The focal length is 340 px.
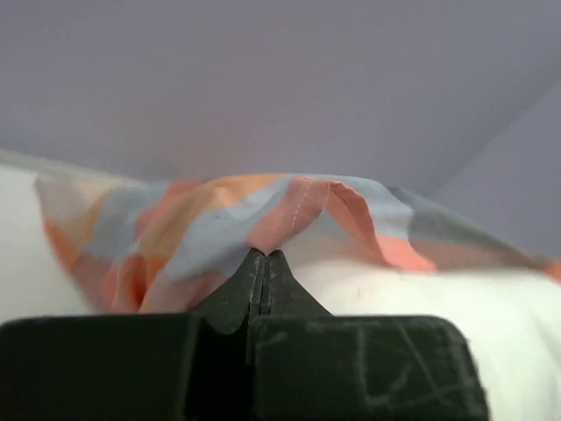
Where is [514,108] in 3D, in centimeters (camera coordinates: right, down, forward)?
(53.3, -24.7, 78.3)

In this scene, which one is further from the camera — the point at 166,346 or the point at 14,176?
the point at 14,176

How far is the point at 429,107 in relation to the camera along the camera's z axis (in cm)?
73.2

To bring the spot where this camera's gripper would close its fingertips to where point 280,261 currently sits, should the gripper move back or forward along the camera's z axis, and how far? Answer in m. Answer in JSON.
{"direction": "back", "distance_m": 0.028}

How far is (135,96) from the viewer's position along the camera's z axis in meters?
0.586

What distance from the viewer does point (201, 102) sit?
61.8cm

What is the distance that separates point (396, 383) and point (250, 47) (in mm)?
604

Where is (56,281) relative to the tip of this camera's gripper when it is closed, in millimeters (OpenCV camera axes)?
(-309, 75, 323)

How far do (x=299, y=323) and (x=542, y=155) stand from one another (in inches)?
37.97

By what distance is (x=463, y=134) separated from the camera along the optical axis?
2.690 feet

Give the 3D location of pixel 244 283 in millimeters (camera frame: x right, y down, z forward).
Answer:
(-11, 20, 100)

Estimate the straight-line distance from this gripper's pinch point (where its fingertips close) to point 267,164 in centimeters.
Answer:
63.6

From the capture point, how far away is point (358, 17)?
1.811 ft

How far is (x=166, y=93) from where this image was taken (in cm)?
59.1

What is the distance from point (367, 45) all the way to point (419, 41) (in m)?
0.097

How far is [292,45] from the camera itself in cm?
56.9

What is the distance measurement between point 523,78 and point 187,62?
689 mm

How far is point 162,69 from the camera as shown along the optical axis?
21.99 inches

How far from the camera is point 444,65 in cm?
65.6

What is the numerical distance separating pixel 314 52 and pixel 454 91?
331 millimetres

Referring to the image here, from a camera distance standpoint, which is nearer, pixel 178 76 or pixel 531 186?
pixel 178 76

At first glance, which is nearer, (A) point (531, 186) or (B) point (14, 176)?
(B) point (14, 176)

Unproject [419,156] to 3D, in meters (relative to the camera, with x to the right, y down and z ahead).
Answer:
(0.340, -0.147, 0.852)

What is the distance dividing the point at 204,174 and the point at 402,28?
475mm

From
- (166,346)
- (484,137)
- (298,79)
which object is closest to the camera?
(166,346)

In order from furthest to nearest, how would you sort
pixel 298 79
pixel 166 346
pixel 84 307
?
pixel 298 79, pixel 84 307, pixel 166 346

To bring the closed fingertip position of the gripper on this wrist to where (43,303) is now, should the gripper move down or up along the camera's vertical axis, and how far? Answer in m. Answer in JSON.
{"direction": "down", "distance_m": 0.099}
